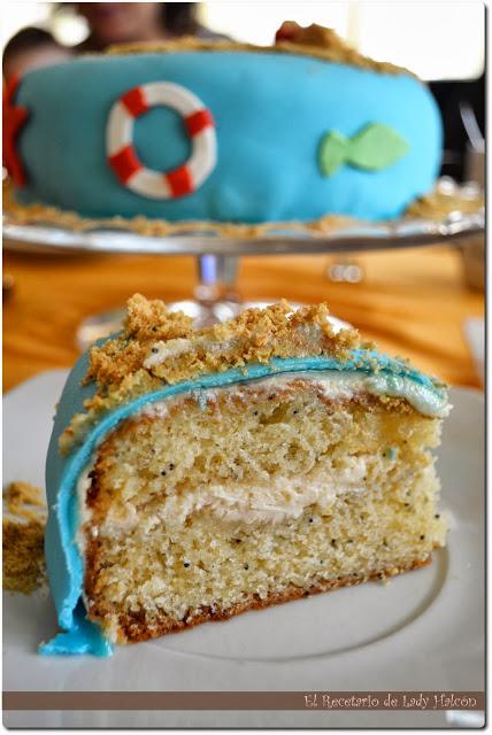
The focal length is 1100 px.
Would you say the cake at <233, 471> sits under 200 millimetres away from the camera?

No.

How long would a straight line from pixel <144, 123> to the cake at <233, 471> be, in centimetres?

They're about 18.8 centimetres apart.

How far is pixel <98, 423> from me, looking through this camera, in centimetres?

It's 30.7 centimetres away.

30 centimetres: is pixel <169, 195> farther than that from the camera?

Yes.

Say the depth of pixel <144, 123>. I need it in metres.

The depth is 0.460 metres.

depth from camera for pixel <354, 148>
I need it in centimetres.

47.8 centimetres or so.

